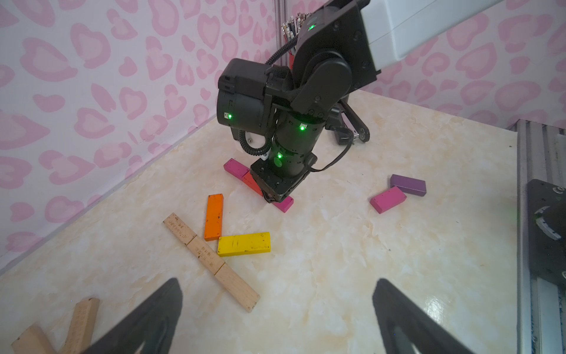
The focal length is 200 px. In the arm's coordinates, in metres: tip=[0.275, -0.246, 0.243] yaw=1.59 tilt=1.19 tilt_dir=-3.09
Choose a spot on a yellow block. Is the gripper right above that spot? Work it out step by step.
Yellow block: pixel (250, 244)
Spot straight below the gripper: (289, 336)
Gap right in the picture: about -0.062 m
Gap up in the picture: about 0.118 m
Picture right, in the arm's axes = (cos(yaw), sin(yaw)) = (cos(1.59), sin(1.59)) = (-0.019, 1.000)
Picture up, in the arm's axes = (-sin(yaw), cos(yaw)) = (-1.000, -0.019)
Move = gap right * picture right + gap up * picture up = -0.062 * (-0.019, 1.000) + 0.118 * (-1.000, -0.019) = (-0.117, -0.064) m
Goal = tip + move = (0.275, -0.246) + (-0.117, -0.064) = (0.158, -0.310) m
Distance to move = sqrt((-0.117)^2 + (-0.064)^2) = 0.133 m
Lined up (within 0.02 m)? 0.133 >= 0.02, so no
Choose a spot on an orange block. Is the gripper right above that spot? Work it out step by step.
Orange block: pixel (213, 226)
Spot straight below the gripper: (289, 336)
Gap right in the picture: about -0.135 m
Gap up in the picture: about 0.153 m
Picture right, in the arm's axes = (cos(yaw), sin(yaw)) = (cos(1.59), sin(1.59)) = (-0.019, 1.000)
Picture up, in the arm's axes = (-sin(yaw), cos(yaw)) = (-1.000, -0.019)
Move = gap right * picture right + gap up * picture up = -0.135 * (-0.019, 1.000) + 0.153 * (-1.000, -0.019) = (-0.150, -0.138) m
Goal = tip + move = (0.275, -0.246) + (-0.150, -0.138) = (0.125, -0.384) m
Distance to move = sqrt((-0.150)^2 + (-0.138)^2) = 0.204 m
Lined up (within 0.02 m)? 0.204 >= 0.02, so no
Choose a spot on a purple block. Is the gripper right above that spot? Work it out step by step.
Purple block: pixel (411, 186)
Spot straight below the gripper: (289, 336)
Gap right in the picture: about 0.248 m
Gap up in the picture: about 0.215 m
Picture right, in the arm's axes = (cos(yaw), sin(yaw)) = (cos(1.59), sin(1.59)) = (-0.019, 1.000)
Picture up, in the arm's axes = (-sin(yaw), cos(yaw)) = (-1.000, -0.019)
Move = gap right * picture right + gap up * picture up = 0.248 * (-0.019, 1.000) + 0.215 * (-1.000, -0.019) = (-0.220, 0.244) m
Goal = tip + move = (0.275, -0.246) + (-0.220, 0.244) = (0.055, -0.002) m
Distance to move = sqrt((-0.220)^2 + 0.244^2) = 0.329 m
Lined up (within 0.02 m)? 0.329 >= 0.02, so no
